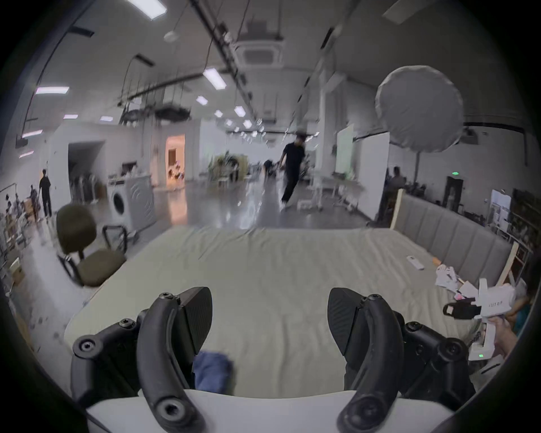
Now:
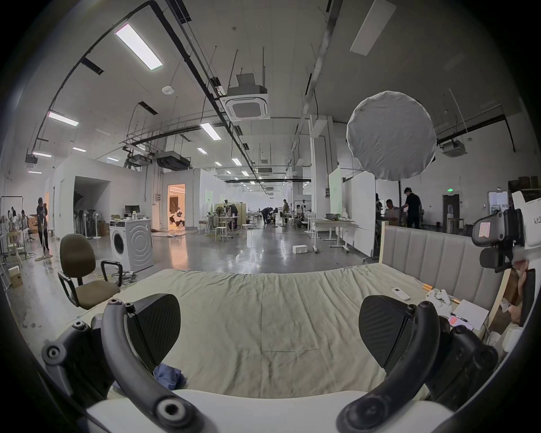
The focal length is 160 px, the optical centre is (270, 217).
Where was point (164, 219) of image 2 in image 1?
[162, 173]
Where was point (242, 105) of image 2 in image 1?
[254, 52]
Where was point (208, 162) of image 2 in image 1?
[209, 112]
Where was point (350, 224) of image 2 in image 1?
[356, 185]
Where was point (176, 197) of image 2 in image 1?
[174, 150]
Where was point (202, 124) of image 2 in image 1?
[205, 72]
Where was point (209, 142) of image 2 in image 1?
[211, 91]
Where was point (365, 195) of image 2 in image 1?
[376, 159]
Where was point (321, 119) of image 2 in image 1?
[336, 75]
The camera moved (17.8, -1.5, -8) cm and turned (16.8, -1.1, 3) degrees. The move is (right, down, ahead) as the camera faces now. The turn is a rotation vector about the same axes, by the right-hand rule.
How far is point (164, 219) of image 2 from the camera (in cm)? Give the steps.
Match in image 1: (162, 173)
Lens distortion: too large to triangulate
Depth by eye ~ 675.5 cm
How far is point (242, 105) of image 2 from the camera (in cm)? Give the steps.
Match in image 1: (254, 52)
Lens distortion: too large to triangulate
Depth by eye ~ 291.1 cm
